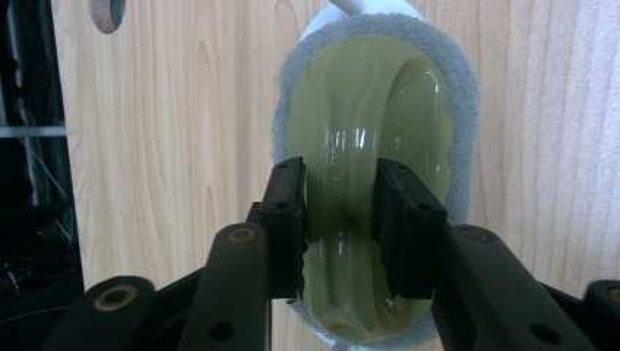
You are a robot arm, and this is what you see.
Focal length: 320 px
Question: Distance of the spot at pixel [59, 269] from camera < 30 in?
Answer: nope

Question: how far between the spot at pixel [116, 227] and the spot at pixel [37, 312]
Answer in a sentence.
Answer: Measured point to point, the spot at pixel [116, 227] and the spot at pixel [37, 312] are 47.7 in apart.

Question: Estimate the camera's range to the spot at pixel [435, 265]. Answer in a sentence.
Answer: The spot at pixel [435, 265] sits 3.0 in from the camera.

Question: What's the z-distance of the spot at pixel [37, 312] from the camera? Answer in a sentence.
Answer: Seen from the camera, the spot at pixel [37, 312] lies at a depth of 43.7 in.

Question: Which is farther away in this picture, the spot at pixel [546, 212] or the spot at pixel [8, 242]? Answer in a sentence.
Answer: Ranking the spot at pixel [546, 212] and the spot at pixel [8, 242] by depth, the farther comes out as the spot at pixel [8, 242].

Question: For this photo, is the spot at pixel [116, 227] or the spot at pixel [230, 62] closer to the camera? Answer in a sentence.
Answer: Comparing the spot at pixel [116, 227] with the spot at pixel [230, 62], the nearer to the camera is the spot at pixel [230, 62].

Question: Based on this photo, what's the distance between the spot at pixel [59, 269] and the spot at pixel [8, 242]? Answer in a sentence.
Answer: The vector from the spot at pixel [59, 269] to the spot at pixel [8, 242] has a length of 8.8 in.

